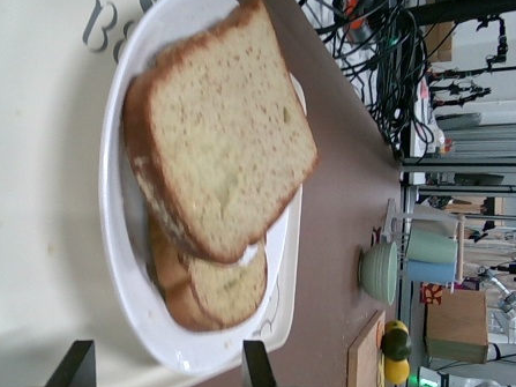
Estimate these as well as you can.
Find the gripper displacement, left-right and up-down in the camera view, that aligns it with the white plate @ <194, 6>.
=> 0.009 metres to the right, 0.157 metres up
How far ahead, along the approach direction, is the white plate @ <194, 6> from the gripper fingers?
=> 0.093 metres
